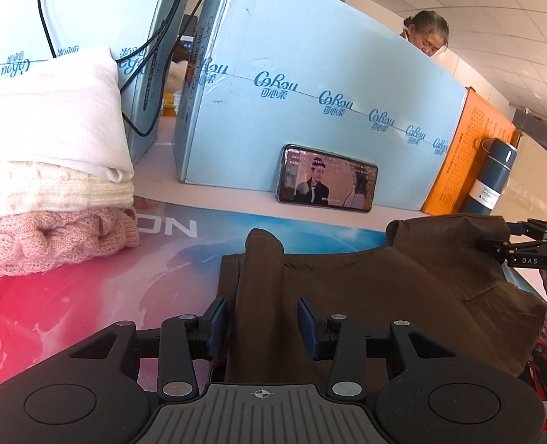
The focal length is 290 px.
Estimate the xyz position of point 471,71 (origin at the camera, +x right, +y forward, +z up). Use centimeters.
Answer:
(354.0, 373.9, 273.2)

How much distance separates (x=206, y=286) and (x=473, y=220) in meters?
0.330

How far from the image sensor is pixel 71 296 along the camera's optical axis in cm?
14.2

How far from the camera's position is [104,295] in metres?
0.154

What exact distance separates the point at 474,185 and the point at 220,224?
0.531 meters

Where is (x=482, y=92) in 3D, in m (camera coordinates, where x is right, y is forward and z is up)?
(3.927, 3.963, 2.482)

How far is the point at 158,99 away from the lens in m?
0.356

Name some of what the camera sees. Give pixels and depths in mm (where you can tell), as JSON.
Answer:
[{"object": "person", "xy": [428, 33], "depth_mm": 913}, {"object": "dark brown garment", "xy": [379, 300]}, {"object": "printed table mat", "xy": [69, 308], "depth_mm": 134}, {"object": "propped phone", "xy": [326, 179], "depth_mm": 378}]

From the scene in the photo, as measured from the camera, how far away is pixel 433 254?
0.985ft

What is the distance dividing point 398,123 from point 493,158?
0.855ft

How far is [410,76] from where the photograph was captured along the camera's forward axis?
359 millimetres

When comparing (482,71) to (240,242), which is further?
(482,71)

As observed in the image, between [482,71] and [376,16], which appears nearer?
[376,16]

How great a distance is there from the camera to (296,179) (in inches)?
14.14

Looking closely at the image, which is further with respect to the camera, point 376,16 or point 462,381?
point 376,16

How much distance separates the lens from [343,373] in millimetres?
65

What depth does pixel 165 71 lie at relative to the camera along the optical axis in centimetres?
33.5

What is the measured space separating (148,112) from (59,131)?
23.2 centimetres
